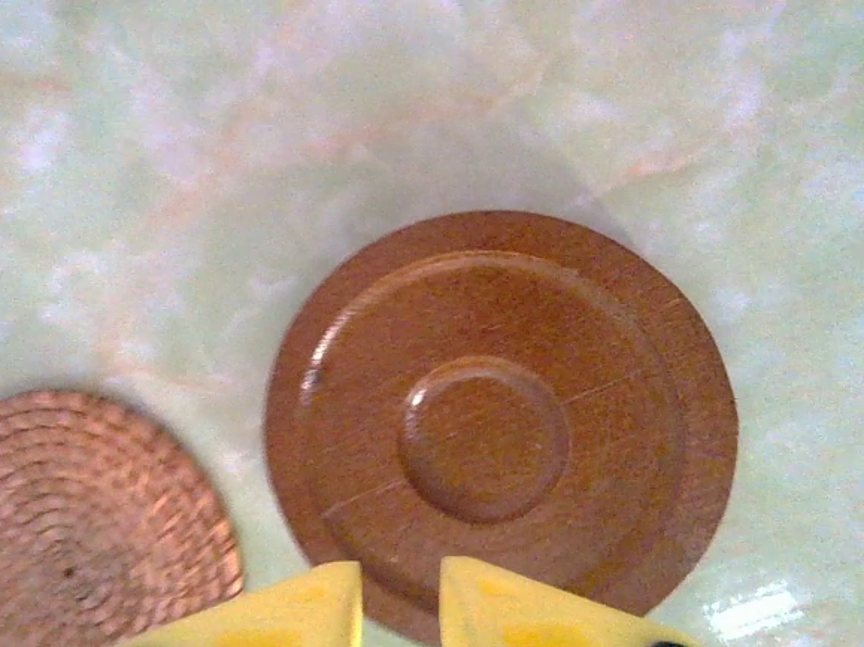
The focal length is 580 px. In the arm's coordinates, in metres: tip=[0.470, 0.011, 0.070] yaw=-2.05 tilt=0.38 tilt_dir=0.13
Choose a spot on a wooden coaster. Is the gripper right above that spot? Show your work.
Wooden coaster: at (490, 433)
Going straight down, the gripper lands at: (446, 481)
Gap right in the image: about 0.011 m
Gap up in the image: about 0.012 m
Image right, in the arm's axes = (cos(yaw), sin(yaw)) = (cos(-2.05), sin(-2.05)) = (-0.461, -0.887)
Image up, in the arm's axes = (-sin(yaw), cos(yaw)) = (0.887, -0.461)
Move = gap right * image right + gap up * image up = 0.011 * (-0.461, -0.887) + 0.012 * (0.887, -0.461) = (0.006, -0.015) m
New position = tip + move = (0.470, 0.011) + (0.006, -0.015) = (0.476, -0.004) m
Length of the move = sqrt(0.006^2 + (-0.015)^2) = 0.016 m
Lined up (within 0.02 m)? 0.016 < 0.02, so yes
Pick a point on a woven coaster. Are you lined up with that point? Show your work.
Woven coaster: at (66, 537)
Going straight down, the gripper lands at: (446, 481)
Gap right in the image: about -0.115 m
Gap up in the image: about -0.024 m
Image right, in the arm's axes = (cos(yaw), sin(yaw)) = (cos(-2.05), sin(-2.05)) = (-0.461, -0.887)
Image up, in the arm's axes = (-sin(yaw), cos(yaw)) = (0.887, -0.461)
Move = gap right * image right + gap up * image up = -0.115 * (-0.461, -0.887) + (-0.024) * (0.887, -0.461) = (0.032, 0.113) m
New position = tip + move = (0.470, 0.011) + (0.032, 0.113) = (0.502, 0.124) m
Length of the move = sqrt(0.032^2 + 0.113^2) = 0.117 m
Lined up (within 0.02 m)? 0.117 >= 0.02, so no
